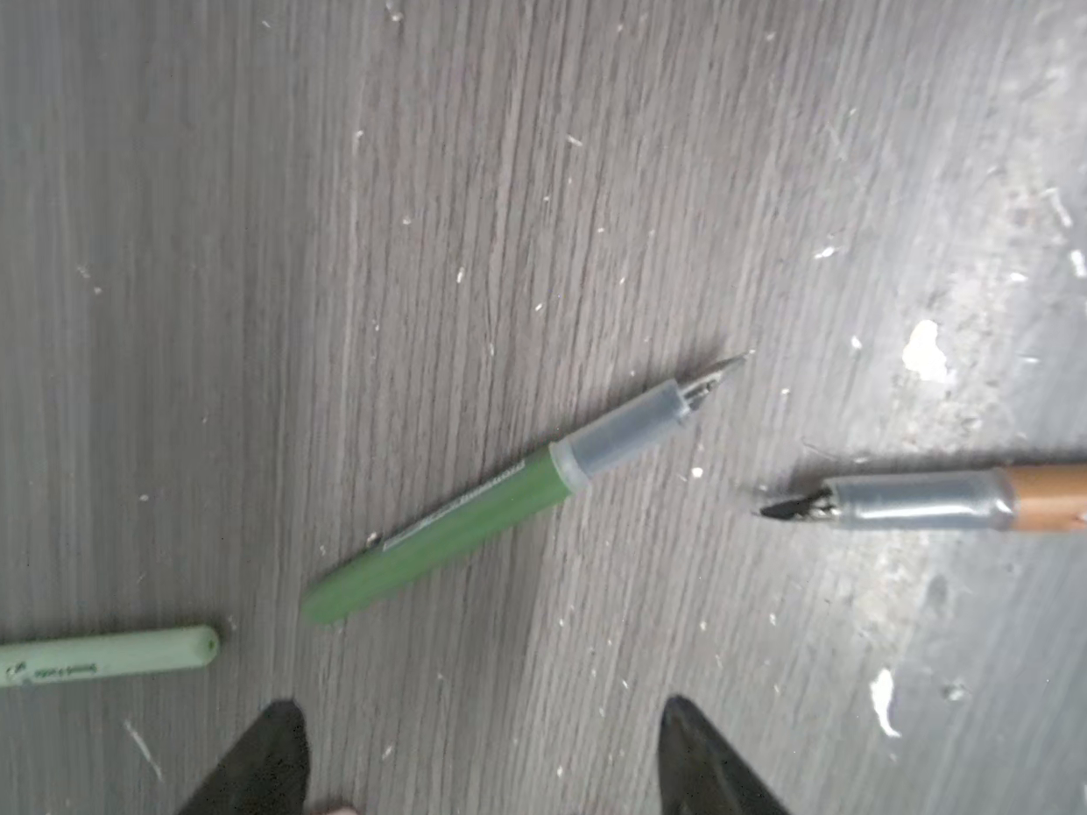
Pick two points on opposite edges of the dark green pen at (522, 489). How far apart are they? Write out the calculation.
True size ≈ 12.0 cm
Opposite edges: (303, 616), (726, 373)
Apparent size = √((726 - 303)² + (616 - 373)²) = 488 px
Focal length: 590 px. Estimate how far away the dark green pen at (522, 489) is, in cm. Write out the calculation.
Depth = focal length · true size / apparent size = 590 · 12.0 / 488 = 14.5 cm
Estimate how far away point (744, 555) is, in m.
0.136
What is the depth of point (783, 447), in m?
0.129
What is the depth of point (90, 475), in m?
0.174
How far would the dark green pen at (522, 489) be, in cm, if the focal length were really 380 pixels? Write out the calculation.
Depth = focal length · true size / apparent size = 380 · 12.0 / 488 = 9.3 cm
